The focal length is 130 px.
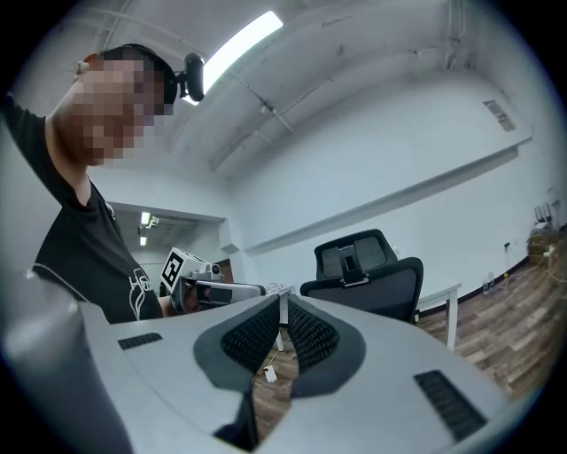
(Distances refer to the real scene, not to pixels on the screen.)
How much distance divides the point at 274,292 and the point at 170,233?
490.5 centimetres

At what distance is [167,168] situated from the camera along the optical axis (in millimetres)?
1627

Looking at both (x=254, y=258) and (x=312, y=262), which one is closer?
(x=312, y=262)

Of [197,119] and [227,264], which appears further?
[227,264]

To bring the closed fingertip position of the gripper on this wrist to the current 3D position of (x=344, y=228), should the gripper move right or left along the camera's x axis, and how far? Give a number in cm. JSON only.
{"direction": "right", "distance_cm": 73.0}

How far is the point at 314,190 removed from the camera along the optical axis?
1.655m

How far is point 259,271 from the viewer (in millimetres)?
2211

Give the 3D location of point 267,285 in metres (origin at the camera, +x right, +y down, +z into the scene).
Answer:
(-0.246, 0.892, 1.951)

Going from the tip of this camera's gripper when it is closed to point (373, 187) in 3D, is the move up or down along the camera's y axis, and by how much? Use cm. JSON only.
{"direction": "up", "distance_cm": 48.7}

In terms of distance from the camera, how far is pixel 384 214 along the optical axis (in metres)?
1.279

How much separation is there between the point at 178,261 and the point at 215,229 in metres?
2.987

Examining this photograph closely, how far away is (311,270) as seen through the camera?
1.725 m

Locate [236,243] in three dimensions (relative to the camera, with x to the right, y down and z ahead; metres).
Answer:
(-0.852, 0.292, 2.292)

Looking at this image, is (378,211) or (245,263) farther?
(245,263)

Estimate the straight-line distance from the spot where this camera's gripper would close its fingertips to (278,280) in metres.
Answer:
2.042

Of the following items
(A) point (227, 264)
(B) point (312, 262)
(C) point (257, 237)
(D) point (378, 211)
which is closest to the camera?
(D) point (378, 211)

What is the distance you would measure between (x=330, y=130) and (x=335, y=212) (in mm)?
1155

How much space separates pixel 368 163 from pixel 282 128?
1.408 metres

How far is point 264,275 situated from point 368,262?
6.353 feet

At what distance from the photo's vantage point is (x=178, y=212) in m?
1.700

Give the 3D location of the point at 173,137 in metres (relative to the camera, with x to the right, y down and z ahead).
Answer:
(-1.796, -1.446, 1.554)

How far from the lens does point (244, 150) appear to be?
212.5 centimetres

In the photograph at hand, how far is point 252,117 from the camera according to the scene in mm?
1683

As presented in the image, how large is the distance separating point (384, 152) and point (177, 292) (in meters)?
1.924

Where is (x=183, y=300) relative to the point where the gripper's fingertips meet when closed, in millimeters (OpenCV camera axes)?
(-145, 58, 53)

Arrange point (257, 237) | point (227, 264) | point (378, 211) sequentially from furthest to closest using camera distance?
point (227, 264) → point (257, 237) → point (378, 211)

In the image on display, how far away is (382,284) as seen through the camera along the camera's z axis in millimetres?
395
